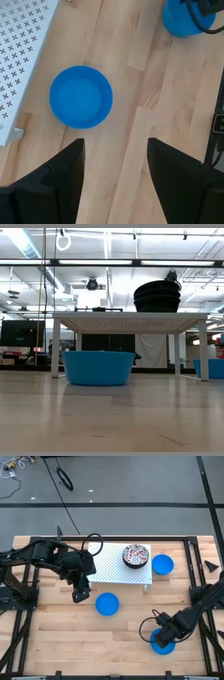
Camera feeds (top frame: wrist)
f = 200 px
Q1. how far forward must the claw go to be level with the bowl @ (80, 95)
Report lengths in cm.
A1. 31.4 centimeters.

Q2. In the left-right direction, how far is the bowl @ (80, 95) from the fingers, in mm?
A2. Just about 51 millimeters to the left.

